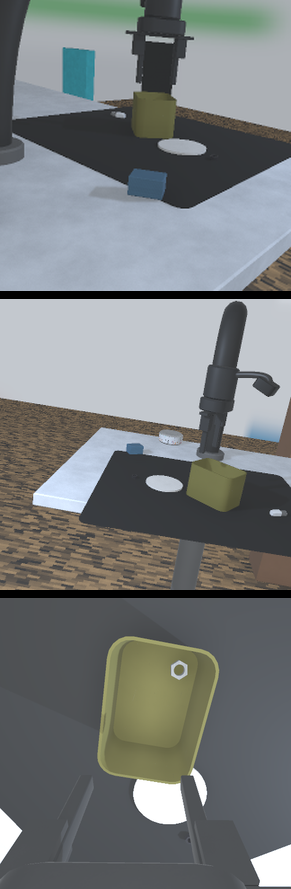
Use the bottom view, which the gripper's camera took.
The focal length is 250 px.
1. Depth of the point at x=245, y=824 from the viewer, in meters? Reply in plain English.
Looking through the camera, the point at x=245, y=824 is about 0.326 m away.
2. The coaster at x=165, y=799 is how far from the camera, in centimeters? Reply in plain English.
In camera coordinates, the coaster at x=165, y=799 has a depth of 31.0 cm.
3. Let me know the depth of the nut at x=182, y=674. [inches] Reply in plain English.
In this image, the depth of the nut at x=182, y=674 is roughly 9.6 in.
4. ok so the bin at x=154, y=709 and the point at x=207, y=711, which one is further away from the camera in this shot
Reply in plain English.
Of the bin at x=154, y=709 and the point at x=207, y=711, the more remote from the camera is the bin at x=154, y=709.
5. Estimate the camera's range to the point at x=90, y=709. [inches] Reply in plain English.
Seen from the camera, the point at x=90, y=709 lies at a depth of 10.7 in.
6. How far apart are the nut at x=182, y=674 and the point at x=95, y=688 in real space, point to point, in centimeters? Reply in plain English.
A straight line from the nut at x=182, y=674 to the point at x=95, y=688 would be 9.3 cm long.
